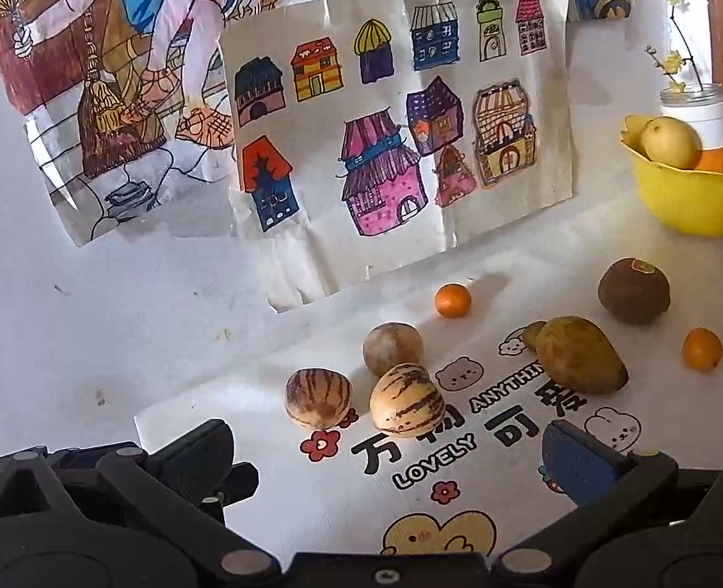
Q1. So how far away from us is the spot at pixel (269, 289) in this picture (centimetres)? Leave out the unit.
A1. 42.0

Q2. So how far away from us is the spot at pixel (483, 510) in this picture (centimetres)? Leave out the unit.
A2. 27.7

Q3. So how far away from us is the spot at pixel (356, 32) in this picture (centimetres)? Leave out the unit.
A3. 35.2

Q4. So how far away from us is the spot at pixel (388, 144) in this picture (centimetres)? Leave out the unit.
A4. 41.5

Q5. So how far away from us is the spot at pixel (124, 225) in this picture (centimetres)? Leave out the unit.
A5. 36.4

